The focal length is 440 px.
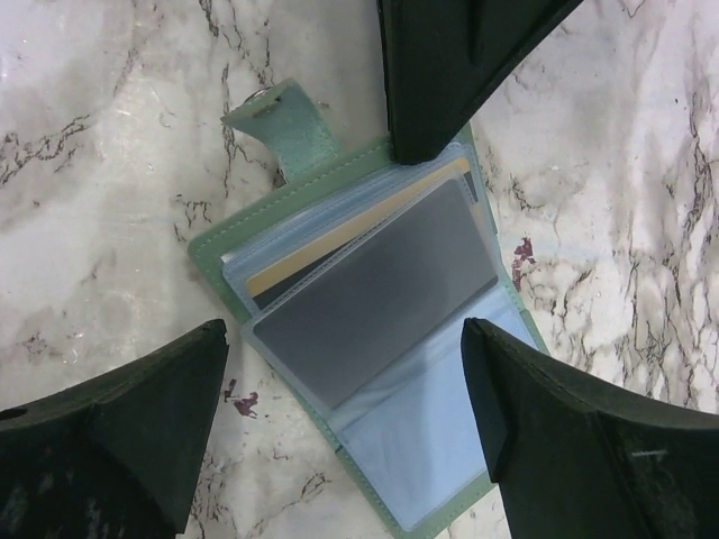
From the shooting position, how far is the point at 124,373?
98mm

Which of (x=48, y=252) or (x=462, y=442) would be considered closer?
(x=48, y=252)

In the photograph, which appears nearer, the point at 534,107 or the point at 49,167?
the point at 49,167

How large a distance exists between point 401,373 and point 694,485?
0.129 meters

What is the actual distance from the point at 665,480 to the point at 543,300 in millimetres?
156

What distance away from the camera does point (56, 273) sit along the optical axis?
0.501 ft

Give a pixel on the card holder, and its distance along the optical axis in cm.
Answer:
(294, 135), 15.0 cm

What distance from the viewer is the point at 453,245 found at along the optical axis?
0.535ft

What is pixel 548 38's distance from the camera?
0.627 ft

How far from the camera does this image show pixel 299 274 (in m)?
0.144

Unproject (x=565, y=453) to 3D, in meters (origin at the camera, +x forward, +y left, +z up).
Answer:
(0.078, -0.036, -0.032)

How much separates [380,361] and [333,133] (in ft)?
0.297

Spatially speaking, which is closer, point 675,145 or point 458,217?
point 458,217

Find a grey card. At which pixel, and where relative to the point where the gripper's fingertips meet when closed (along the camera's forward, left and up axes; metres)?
(370, 299), offset (0.007, -0.008, 0.010)

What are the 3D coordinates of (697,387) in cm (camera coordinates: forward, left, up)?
(23.1, -17.8, -6.1)

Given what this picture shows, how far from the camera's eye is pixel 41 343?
154 mm

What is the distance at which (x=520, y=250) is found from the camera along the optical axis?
0.646 ft

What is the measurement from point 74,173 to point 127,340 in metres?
0.062

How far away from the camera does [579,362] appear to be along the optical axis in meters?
0.211
